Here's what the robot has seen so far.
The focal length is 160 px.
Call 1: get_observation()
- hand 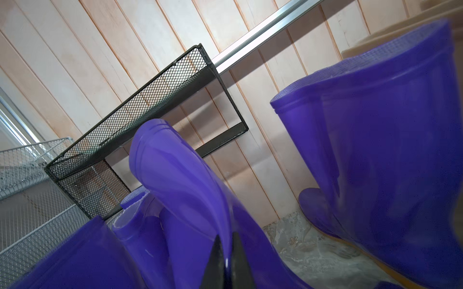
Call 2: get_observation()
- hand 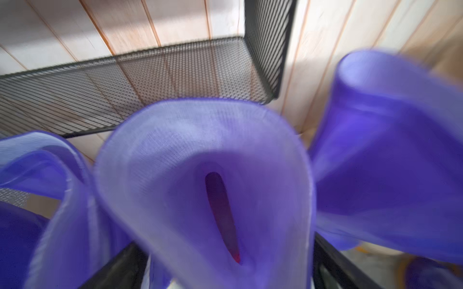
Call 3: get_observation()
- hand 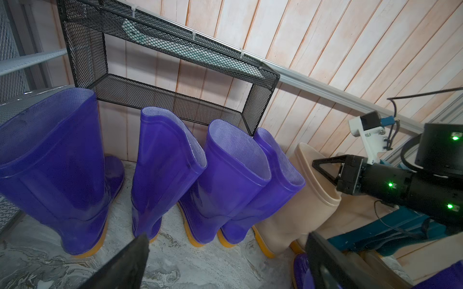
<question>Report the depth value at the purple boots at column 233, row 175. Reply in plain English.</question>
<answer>0.264 meters from the camera.</answer>
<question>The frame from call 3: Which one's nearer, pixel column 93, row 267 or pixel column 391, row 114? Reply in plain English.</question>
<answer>The nearer one is pixel column 93, row 267.</answer>
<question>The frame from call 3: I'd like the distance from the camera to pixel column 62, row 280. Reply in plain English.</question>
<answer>The depth is 0.286 meters.</answer>
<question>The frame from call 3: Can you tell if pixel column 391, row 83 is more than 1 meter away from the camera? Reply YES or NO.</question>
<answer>NO.</answer>
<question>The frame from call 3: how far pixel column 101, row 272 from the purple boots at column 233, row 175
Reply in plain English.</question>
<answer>0.207 meters or so.</answer>
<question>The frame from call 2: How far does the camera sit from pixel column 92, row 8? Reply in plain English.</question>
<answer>The depth is 0.185 meters.</answer>
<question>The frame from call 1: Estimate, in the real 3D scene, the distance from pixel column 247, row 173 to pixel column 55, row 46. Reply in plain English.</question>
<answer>roughly 0.517 meters</answer>
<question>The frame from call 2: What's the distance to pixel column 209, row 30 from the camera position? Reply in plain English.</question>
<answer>I'd estimate 0.217 meters.</answer>
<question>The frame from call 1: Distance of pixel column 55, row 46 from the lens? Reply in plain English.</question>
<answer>Around 0.362 meters.</answer>
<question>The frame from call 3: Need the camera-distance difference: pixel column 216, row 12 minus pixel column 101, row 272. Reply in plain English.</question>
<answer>By about 0.281 meters.</answer>
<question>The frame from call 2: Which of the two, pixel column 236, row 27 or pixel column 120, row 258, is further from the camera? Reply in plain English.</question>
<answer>Pixel column 236, row 27 is further.</answer>
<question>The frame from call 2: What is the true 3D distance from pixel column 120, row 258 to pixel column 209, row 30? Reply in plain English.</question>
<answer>Somewhere around 0.244 meters.</answer>
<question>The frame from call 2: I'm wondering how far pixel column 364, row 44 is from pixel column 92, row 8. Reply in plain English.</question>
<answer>~0.395 meters</answer>
